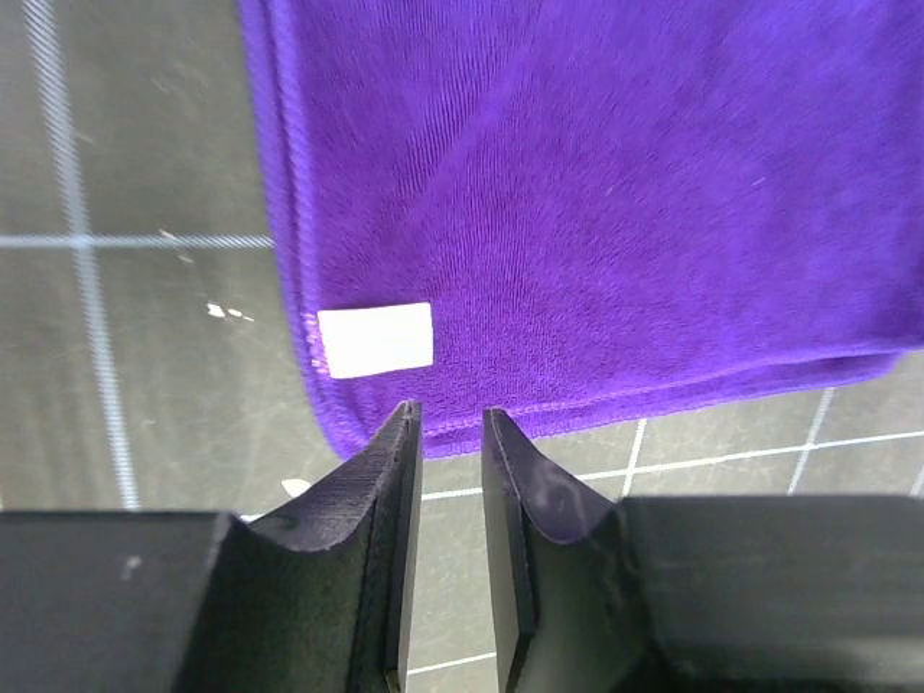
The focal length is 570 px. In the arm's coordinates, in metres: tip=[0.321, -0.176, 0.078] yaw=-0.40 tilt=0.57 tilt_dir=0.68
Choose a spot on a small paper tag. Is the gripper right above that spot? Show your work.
Small paper tag: at (367, 340)
Where the gripper would land: (403, 341)
Error right in the picture: about -0.013 m
Error up in the picture: about 0.002 m
Picture right, in the arm's axes = (cos(yaw), sin(yaw)) = (cos(-0.40), sin(-0.40)) = (0.921, -0.389)
Picture up, in the arm's axes = (-sin(yaw), cos(yaw)) = (0.389, 0.921)
Move = error right * picture right + error up * picture up = -0.013 * (0.921, -0.389) + 0.002 * (0.389, 0.921) = (-0.011, 0.007) m
Target = tip + move = (0.321, -0.176) + (-0.011, 0.007) = (0.310, -0.169) m
Length of the move = sqrt((-0.011)^2 + 0.007^2) = 0.013 m
Lined up (within 0.02 m)? 0.013 < 0.02, so yes
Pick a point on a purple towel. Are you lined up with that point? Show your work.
Purple towel: at (650, 208)
Where the gripper would land: (403, 341)
Error right in the picture: about 0.096 m
Error up in the picture: about 0.043 m
Picture right, in the arm's axes = (cos(yaw), sin(yaw)) = (cos(-0.40), sin(-0.40)) = (0.921, -0.389)
Picture up, in the arm's axes = (-sin(yaw), cos(yaw)) = (0.389, 0.921)
Move = error right * picture right + error up * picture up = 0.096 * (0.921, -0.389) + 0.043 * (0.389, 0.921) = (0.105, 0.002) m
Target = tip + move = (0.321, -0.176) + (0.105, 0.002) = (0.426, -0.174) m
Length of the move = sqrt(0.105^2 + 0.002^2) = 0.105 m
Lined up (within 0.02 m)? 0.105 >= 0.02, so no
